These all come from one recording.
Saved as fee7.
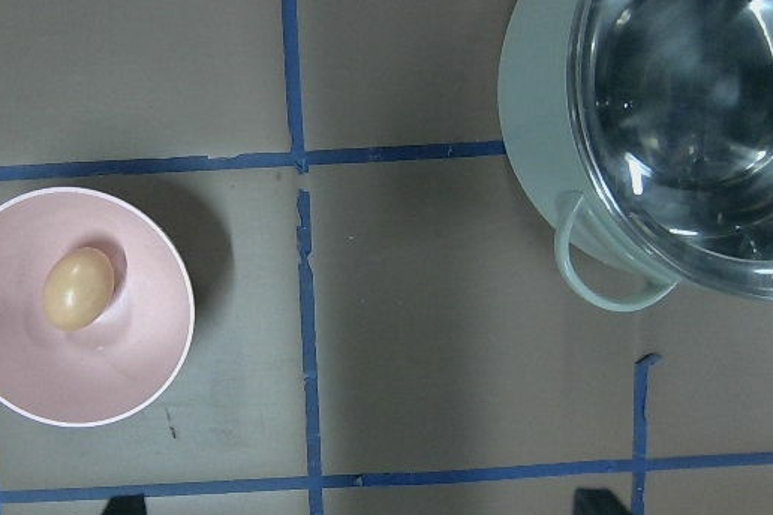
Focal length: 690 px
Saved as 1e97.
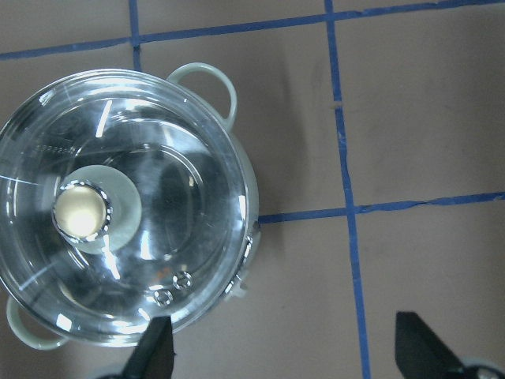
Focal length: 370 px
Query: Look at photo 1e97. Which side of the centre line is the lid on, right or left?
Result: Left.
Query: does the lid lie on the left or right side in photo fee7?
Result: Right.
